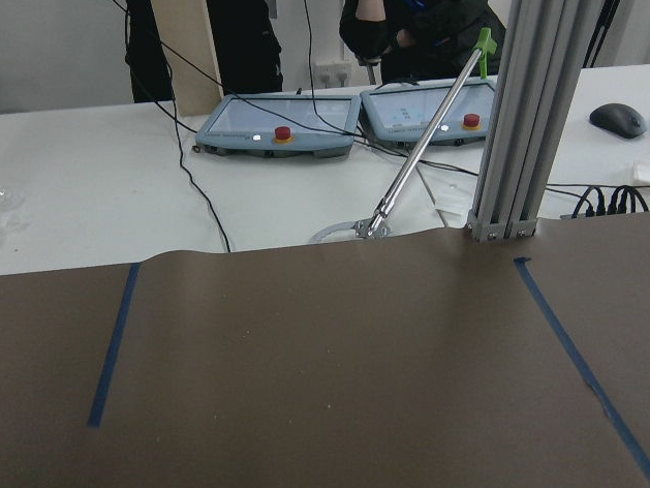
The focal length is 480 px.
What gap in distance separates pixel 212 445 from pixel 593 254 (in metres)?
0.419

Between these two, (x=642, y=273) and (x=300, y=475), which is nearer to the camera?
(x=300, y=475)

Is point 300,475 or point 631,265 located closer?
point 300,475

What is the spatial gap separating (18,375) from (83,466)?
119mm

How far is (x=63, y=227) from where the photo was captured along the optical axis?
0.751 m

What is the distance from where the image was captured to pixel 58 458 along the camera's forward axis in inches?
14.01

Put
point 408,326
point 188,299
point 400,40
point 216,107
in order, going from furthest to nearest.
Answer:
point 400,40 → point 216,107 → point 188,299 → point 408,326

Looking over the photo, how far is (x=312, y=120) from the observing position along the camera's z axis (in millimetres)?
946

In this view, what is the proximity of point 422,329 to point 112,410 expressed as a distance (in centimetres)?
27.0

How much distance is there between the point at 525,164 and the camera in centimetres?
46.5

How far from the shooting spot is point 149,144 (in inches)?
37.65

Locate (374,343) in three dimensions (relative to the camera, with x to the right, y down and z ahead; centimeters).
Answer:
(4.4, 8.9, 42.6)

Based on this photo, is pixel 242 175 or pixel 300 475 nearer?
pixel 300 475

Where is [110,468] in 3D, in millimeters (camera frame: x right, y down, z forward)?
(-156, 164, 348)

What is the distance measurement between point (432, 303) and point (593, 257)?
187 mm

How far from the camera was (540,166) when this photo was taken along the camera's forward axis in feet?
1.535

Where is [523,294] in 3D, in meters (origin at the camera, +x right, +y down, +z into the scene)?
(0.192, 0.049, 0.464)

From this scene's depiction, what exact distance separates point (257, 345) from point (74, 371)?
0.158 metres

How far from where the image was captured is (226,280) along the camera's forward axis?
494mm

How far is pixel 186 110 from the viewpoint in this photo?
3.410 feet

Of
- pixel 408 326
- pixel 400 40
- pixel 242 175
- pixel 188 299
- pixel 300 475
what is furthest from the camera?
pixel 400 40

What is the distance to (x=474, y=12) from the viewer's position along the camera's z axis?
5.072ft

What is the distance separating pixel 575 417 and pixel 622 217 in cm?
28.9
